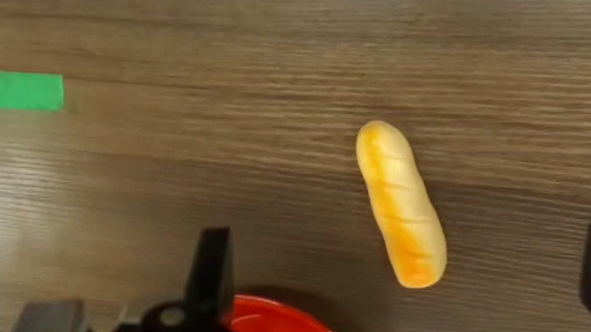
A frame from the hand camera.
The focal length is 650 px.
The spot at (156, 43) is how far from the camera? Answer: Its depth is about 39.7 centimeters.
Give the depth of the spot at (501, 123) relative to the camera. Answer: Depth: 36.7 centimeters.
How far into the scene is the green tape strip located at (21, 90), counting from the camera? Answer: Its depth is about 41.8 centimeters.
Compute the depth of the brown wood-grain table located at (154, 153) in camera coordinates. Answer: The depth is 41.3 centimeters.
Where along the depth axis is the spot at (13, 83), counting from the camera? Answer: It's roughly 41.8 centimeters from the lens.
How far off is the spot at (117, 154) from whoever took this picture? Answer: Roughly 41.8 centimeters.
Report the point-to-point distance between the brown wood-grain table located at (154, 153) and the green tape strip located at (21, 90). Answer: roughly 9.5 centimeters
